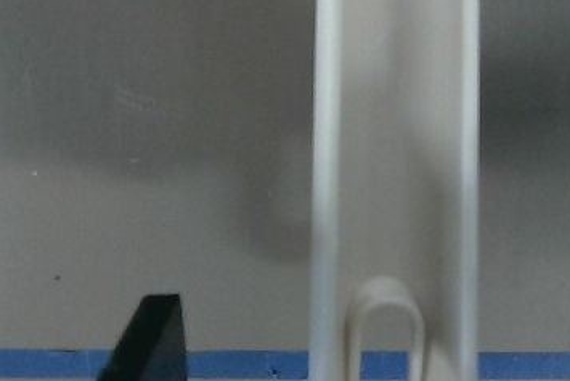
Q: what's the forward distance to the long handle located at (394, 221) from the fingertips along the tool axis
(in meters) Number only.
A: 0.035
